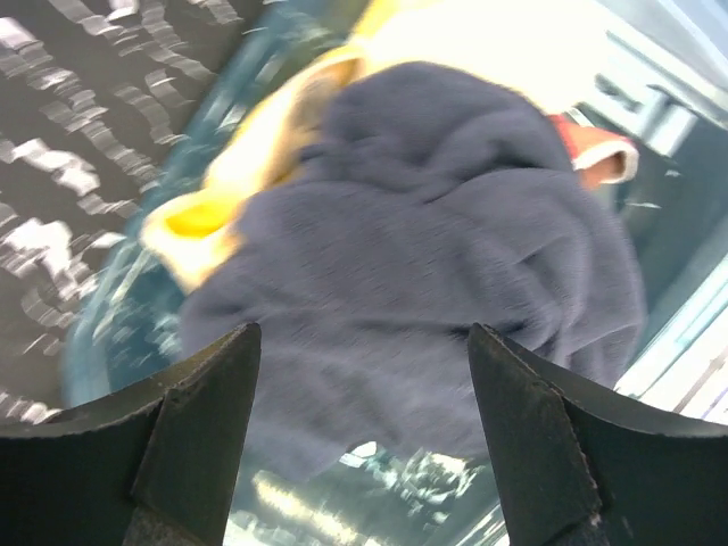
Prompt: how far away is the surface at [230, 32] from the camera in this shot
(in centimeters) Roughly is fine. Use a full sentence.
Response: In camera coordinates, the surface at [230, 32] has a depth of 27 centimetres.

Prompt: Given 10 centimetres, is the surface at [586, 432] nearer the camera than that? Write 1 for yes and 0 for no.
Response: 1

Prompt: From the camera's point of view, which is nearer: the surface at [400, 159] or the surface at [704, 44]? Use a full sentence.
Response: Out of the surface at [400, 159] and the surface at [704, 44], closest to the camera is the surface at [400, 159].

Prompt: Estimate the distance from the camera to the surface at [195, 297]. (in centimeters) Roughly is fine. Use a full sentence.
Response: The estimated depth of the surface at [195, 297] from the camera is 21 centimetres.

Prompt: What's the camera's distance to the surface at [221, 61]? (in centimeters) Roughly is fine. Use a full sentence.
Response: The picture puts the surface at [221, 61] at a depth of 28 centimetres.

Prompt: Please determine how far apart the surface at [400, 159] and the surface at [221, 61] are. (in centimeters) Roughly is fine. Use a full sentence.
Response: In the real scene, the surface at [400, 159] and the surface at [221, 61] are separated by 16 centimetres, point to point.

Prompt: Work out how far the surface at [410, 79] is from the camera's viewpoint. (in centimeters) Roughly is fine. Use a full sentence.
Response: Relative to the camera, the surface at [410, 79] sits at a depth of 20 centimetres.

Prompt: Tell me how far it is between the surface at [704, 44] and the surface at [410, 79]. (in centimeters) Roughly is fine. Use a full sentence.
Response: Measured point to point, the surface at [704, 44] and the surface at [410, 79] are 20 centimetres apart.

